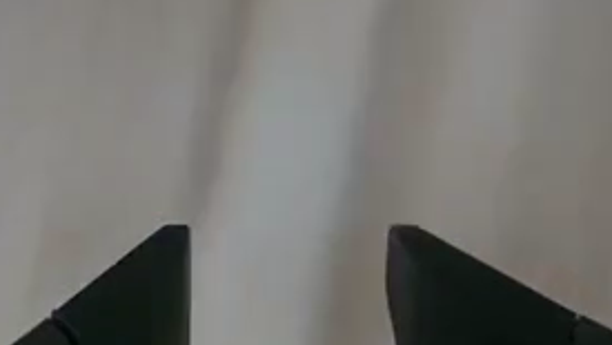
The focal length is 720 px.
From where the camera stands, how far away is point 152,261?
0.090 meters

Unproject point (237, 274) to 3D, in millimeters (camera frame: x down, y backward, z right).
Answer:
(31, -217, -21)

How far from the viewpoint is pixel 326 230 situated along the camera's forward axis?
0.213 meters

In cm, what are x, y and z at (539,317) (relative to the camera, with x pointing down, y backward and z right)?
(1.5, -7.8, 2.4)

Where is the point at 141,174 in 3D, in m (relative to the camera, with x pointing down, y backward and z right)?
(0.001, -0.224, -0.052)

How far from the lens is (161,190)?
0.729 feet

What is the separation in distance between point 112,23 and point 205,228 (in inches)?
2.91

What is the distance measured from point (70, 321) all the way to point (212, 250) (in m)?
0.146

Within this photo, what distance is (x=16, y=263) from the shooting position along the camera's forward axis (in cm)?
22.9

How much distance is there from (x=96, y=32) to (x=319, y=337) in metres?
0.119

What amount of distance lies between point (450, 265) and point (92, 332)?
45 mm

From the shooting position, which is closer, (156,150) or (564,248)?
(564,248)

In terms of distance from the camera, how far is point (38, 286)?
0.228m

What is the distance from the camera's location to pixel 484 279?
0.291 feet

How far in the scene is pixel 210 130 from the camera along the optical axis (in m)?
0.221

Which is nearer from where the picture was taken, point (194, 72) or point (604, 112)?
point (604, 112)

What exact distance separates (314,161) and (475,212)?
1.85 inches

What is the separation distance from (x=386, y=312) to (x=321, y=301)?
18mm

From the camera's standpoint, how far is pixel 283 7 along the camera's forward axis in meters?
0.219

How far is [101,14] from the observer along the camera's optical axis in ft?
0.754
